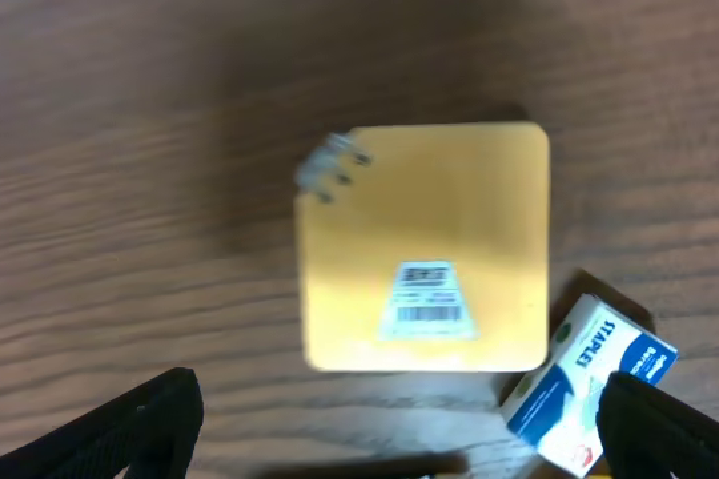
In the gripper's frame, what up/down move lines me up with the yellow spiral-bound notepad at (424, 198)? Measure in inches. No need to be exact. Up: 1 in.
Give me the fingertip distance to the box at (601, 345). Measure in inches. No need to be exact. 3 in.
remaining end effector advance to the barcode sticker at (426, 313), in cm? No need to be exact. 5 cm.
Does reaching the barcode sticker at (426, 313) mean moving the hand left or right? Right.
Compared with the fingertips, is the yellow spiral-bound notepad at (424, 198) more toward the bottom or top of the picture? Top.
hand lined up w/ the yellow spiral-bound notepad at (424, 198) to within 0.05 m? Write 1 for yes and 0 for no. 1
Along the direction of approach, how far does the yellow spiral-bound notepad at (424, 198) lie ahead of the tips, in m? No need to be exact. 0.06 m.
